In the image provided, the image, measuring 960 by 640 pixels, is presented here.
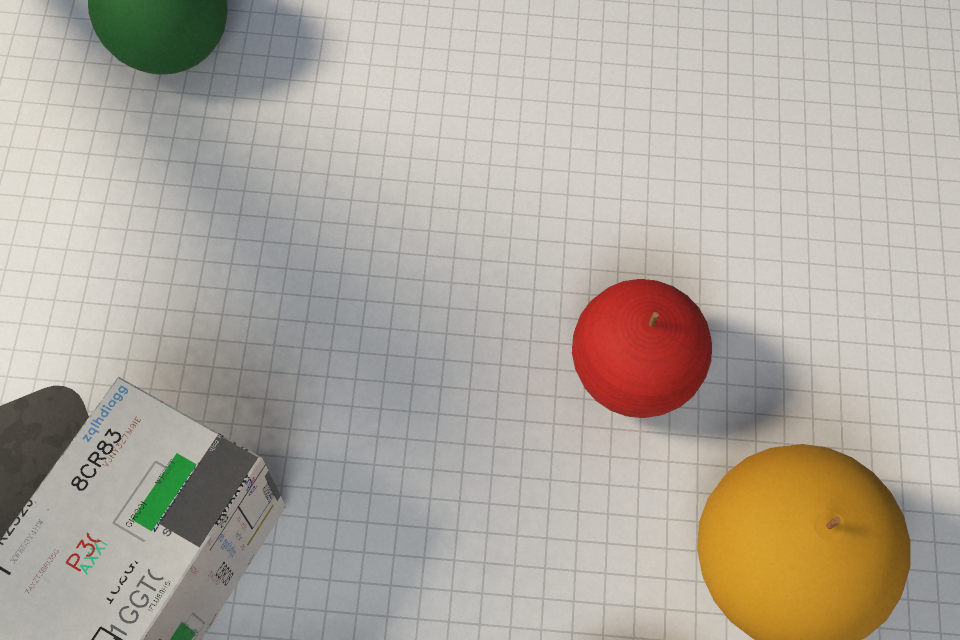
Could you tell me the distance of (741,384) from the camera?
0.567m

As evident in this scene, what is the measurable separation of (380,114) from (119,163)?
13.2 centimetres

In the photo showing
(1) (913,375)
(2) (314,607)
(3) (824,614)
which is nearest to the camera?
(3) (824,614)

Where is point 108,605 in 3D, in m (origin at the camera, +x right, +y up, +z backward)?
(-0.135, -0.104, -0.442)

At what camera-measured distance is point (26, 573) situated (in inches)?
17.55

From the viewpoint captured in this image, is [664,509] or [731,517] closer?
[731,517]

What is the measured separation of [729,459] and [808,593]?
0.102 metres

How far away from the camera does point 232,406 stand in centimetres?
55.6

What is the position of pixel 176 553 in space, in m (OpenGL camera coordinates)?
(-0.112, -0.086, -0.450)

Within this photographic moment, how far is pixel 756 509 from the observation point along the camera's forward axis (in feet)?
1.549

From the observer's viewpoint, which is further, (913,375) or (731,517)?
(913,375)

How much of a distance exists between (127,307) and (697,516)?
281mm

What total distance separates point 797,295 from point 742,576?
168 millimetres

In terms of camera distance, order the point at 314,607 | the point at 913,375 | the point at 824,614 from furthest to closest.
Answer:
the point at 913,375 > the point at 314,607 > the point at 824,614

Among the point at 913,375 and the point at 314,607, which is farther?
the point at 913,375

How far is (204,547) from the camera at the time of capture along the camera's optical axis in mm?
453

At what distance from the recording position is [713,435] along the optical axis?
0.557 m

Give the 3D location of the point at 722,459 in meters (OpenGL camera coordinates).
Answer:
(0.110, -0.063, -0.553)

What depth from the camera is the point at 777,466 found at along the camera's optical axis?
48.2 centimetres

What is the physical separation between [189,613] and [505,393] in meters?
0.172

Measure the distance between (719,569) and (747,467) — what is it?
0.140 ft

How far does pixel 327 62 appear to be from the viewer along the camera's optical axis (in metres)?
0.629

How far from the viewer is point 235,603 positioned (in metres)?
0.522
